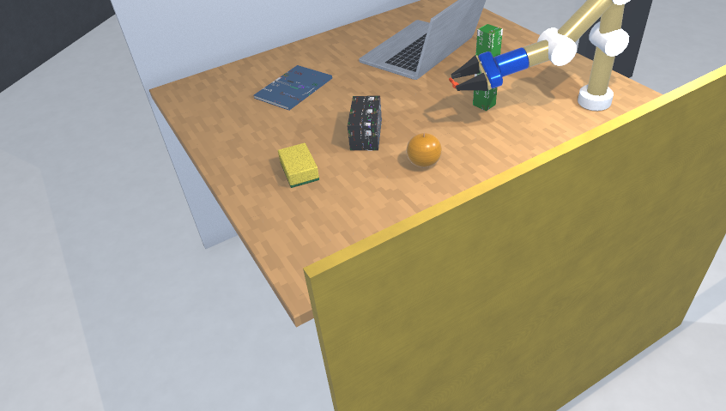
1. Can you tell how far the point at (414, 163) is from the camera? Reply in plain English.
It's roughly 4.1 feet from the lens.
2. Which lies at a shorter distance from the camera: the sponge seen at (298, 165) or the laptop seen at (437, 43)? Reply in plain English.
Closer: the sponge
3. Let me know the depth of the box seen at (365, 123). Reply in plain English.
It's about 4.3 feet away.
4. Estimate how far from the lens the book seen at (293, 87) is. Reply in plain English.
Around 5.2 feet.
5. Measure the box seen at (365, 123) to the laptop seen at (437, 43), straight line. Reply in plain English.
It comes to 1.3 feet.
